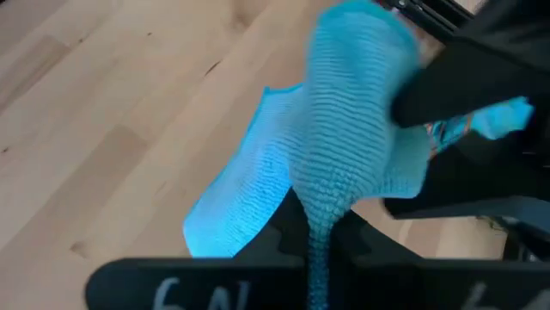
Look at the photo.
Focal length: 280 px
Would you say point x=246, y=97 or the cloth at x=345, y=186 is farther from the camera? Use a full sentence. For point x=246, y=97 versus the cloth at x=345, y=186, the deeper object is point x=246, y=97.
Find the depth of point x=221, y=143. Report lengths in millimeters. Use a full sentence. The estimated depth of point x=221, y=143 from the camera is 342 mm.
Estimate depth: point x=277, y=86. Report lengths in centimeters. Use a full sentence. In this image, the depth of point x=277, y=86 is roughly 38.0 cm.
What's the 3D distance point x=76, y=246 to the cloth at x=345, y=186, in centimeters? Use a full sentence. Point x=76, y=246 and the cloth at x=345, y=186 are 30.6 cm apart.
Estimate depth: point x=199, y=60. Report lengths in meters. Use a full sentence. Point x=199, y=60 is at a depth of 0.362 m.
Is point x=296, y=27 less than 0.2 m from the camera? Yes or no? no
